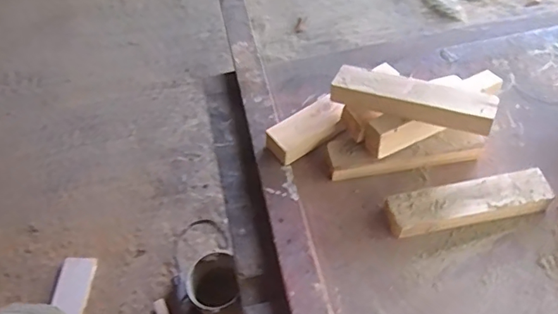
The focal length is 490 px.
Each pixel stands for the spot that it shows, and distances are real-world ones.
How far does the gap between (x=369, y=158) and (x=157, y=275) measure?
46.02 inches

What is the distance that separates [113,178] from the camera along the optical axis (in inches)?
76.45

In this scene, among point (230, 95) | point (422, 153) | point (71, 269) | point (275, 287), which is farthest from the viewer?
point (71, 269)

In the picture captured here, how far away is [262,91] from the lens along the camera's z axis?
92.2 cm

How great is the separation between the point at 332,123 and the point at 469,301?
345 mm

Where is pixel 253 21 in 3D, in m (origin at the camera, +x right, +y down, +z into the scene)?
(-0.124, -0.653, 2.372)

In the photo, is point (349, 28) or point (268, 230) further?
point (349, 28)

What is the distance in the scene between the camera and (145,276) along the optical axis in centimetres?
172.6

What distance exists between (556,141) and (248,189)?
1.785 feet

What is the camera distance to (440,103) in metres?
0.742

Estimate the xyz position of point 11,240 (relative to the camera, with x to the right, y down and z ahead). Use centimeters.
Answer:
(-100.9, 31.4, 185.2)

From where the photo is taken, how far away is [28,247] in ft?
5.933

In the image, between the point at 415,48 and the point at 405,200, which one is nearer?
the point at 405,200

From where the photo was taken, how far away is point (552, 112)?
894 millimetres

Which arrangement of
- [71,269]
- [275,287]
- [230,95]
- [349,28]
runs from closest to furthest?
[275,287] < [230,95] < [71,269] < [349,28]

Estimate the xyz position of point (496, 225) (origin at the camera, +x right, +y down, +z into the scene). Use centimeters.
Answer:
(33.4, 10.5, 75.4)

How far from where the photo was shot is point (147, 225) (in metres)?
1.891

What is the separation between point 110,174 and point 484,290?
5.167 ft

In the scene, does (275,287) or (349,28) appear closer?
(275,287)

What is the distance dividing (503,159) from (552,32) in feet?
1.154

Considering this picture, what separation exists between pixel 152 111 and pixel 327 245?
1.516m

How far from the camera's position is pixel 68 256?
69.29 inches

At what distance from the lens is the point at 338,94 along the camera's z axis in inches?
31.27
